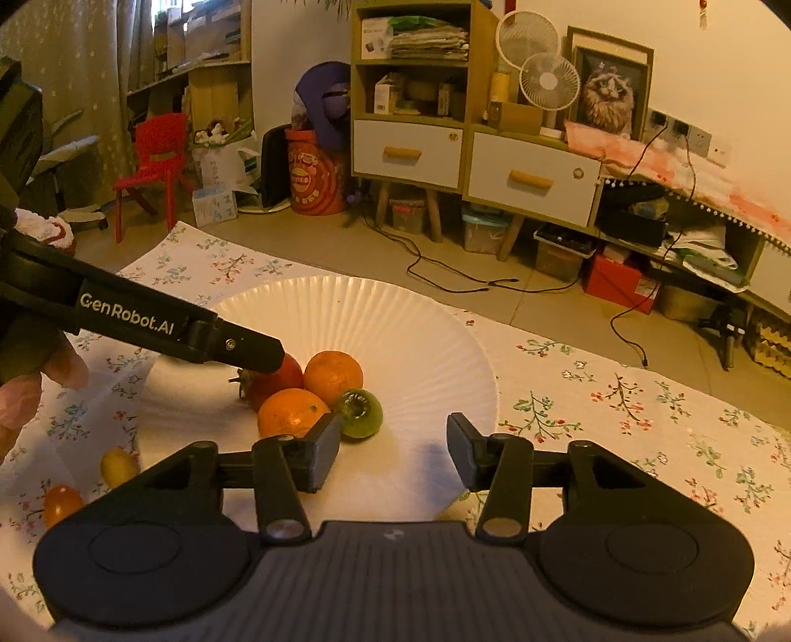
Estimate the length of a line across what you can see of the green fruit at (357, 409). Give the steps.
Real span ≈ 2.8 cm
Endpoints: (350, 390), (368, 436)
Apparent span = √((368 - 350)² + (436 - 390)²) = 49 px
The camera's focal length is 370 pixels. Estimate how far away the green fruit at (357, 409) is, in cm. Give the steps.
Distance = focal length · real span / apparent span = 370 · 2.8 / 49 = 21.1 cm
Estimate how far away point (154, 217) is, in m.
1.457
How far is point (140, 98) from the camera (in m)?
1.464
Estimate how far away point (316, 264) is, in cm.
107.7
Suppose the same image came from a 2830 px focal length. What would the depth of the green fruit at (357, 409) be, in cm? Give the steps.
Distance = focal length · real span / apparent span = 2830 · 2.8 / 49 = 161.7 cm
